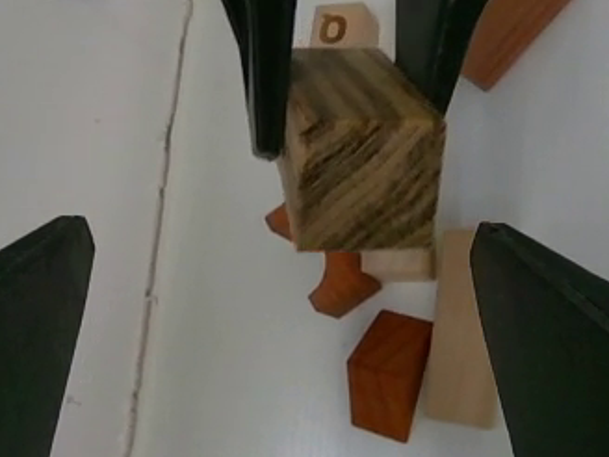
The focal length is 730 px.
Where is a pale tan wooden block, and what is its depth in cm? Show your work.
Location: (463, 389)
Edges: (459, 231), (459, 422)
Span in the image = 422 − 231 = 191 px
Actual span ≈ 8.7 cm
Depth = focal length × actual span ÷ span in the image = 730 × 8.7 ÷ 191 = 33.3 cm
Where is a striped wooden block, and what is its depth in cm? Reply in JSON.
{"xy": [362, 156], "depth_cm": 14.6}
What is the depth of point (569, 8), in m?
0.383
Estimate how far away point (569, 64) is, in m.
0.373
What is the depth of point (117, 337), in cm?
42.8
